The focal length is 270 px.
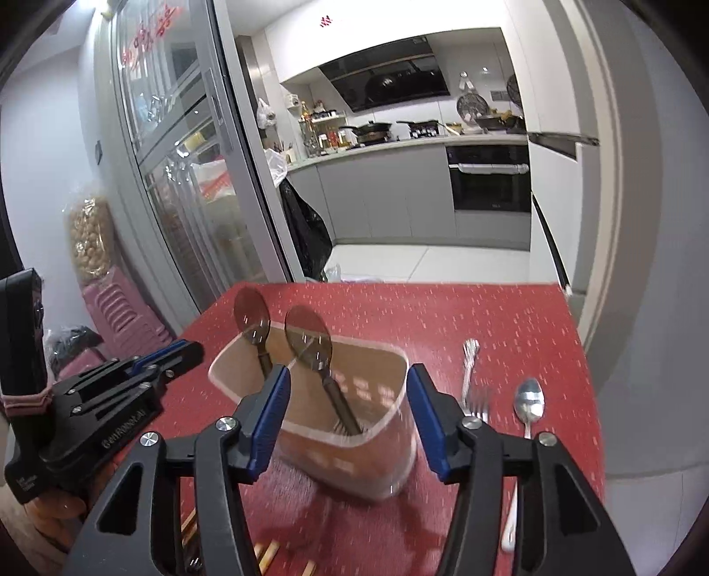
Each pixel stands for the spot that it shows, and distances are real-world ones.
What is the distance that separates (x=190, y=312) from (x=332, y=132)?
6.385 feet

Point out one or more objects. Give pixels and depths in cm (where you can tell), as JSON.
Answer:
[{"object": "translucent utensil holder", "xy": [377, 448], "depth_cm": 13.8}, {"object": "white-handled utensil", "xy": [511, 519]}, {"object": "silver spoon", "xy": [528, 401], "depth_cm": 22.4}, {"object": "silver fork", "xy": [470, 348], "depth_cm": 31.9}]

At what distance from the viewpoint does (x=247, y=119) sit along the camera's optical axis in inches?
18.21

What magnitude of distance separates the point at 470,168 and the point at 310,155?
1406 mm

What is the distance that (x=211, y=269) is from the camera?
82.3 centimetres

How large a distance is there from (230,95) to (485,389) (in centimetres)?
68.3

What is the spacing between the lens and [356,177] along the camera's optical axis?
1895 mm

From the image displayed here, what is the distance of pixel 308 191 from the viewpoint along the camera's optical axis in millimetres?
2166

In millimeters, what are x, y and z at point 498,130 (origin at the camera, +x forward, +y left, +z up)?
(1292, -974, 1108)

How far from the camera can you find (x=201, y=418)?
1.057 ft

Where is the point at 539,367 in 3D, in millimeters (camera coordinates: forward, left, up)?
(262, -231, -78)

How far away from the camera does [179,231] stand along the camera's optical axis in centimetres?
87.8

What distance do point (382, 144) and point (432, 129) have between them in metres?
0.41

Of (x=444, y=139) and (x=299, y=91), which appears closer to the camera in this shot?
(x=444, y=139)

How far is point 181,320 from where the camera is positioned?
1.11 metres

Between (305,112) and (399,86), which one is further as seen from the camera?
(305,112)

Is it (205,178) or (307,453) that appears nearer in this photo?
(307,453)

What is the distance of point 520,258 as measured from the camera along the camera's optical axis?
150.6cm
